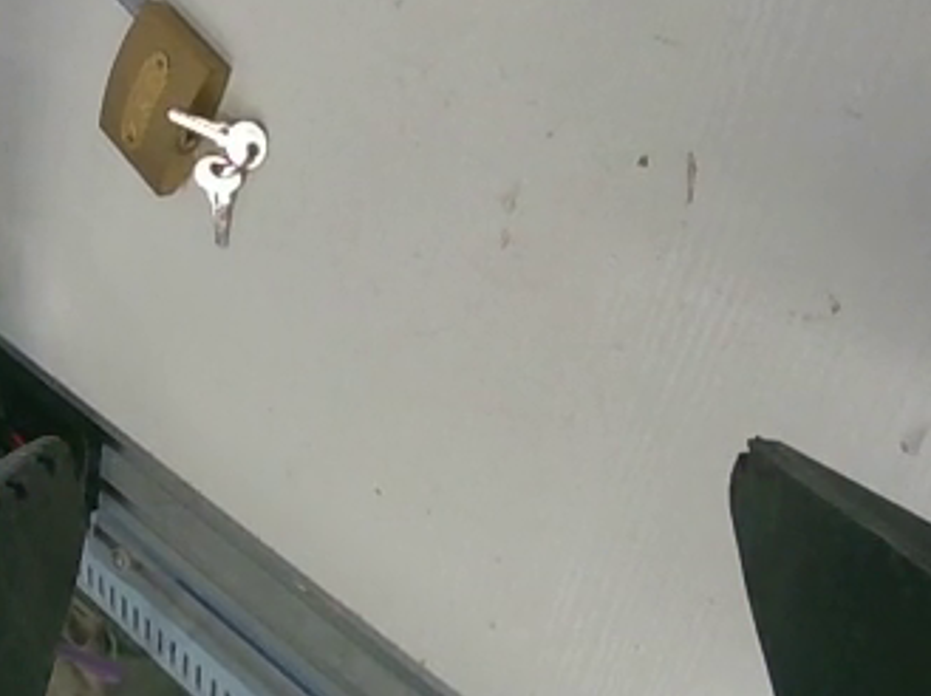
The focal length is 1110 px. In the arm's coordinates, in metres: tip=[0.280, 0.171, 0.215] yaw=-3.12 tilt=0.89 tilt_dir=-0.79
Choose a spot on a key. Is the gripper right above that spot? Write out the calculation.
Key: pixel (219, 179)
Where the gripper would land: (893, 242)
Error right in the picture ≈ -0.274 m
Error up in the picture ≈ -0.009 m, ignoring height (the point only appears above the landing spot because of the viewpoint)
Picture right, in the arm's axes = (cos(yaw), sin(yaw)) = (cos(-3.12), sin(-3.12)) = (-1.000, -0.022)
Picture up, in the arm's axes = (-sin(yaw), cos(yaw)) = (0.022, -1.000)
Move = error right * picture right + error up * picture up = -0.274 * (-1.000, -0.022) + (-0.009) * (0.022, -1.000) = (0.274, 0.015) m
New position = tip + move = (0.280, 0.171) + (0.274, 0.015) = (0.554, 0.186) m
Length of the move = sqrt(0.274^2 + 0.015^2) = 0.274 m
Lined up (within 0.02 m)? 0.274 >= 0.02, so no
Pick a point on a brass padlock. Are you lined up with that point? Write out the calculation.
Brass padlock: pixel (168, 69)
Where the gripper would land: (893, 242)
Error right in the picture ≈ -0.291 m
Error up in the picture ≈ 0.036 m
Picture right, in the arm's axes = (cos(yaw), sin(yaw)) = (cos(-3.12), sin(-3.12)) = (-1.000, -0.022)
Picture up, in the arm's axes = (-sin(yaw), cos(yaw)) = (0.022, -1.000)
Move = error right * picture right + error up * picture up = -0.291 * (-1.000, -0.022) + 0.036 * (0.022, -1.000) = (0.292, -0.030) m
New position = tip + move = (0.280, 0.171) + (0.292, -0.030) = (0.572, 0.141) m
Length of the move = sqrt(0.292^2 + (-0.030)^2) = 0.294 m
Lined up (within 0.02 m)? 0.294 >= 0.02, so no
